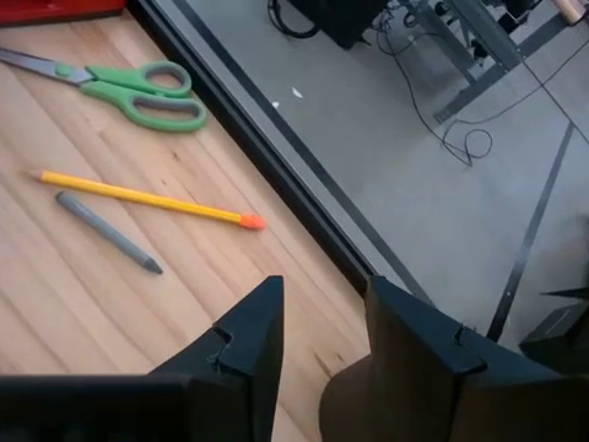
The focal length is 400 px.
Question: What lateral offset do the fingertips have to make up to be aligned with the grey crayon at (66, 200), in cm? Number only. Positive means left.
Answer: +16.6

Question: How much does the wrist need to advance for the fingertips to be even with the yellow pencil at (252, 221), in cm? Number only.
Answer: 23.0

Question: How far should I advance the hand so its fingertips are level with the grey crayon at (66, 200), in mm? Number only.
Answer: 166

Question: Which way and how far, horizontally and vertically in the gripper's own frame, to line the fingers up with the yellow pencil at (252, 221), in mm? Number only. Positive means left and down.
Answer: (+45, +64)

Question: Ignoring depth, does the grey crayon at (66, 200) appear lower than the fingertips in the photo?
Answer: no

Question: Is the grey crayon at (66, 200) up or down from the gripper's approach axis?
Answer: down

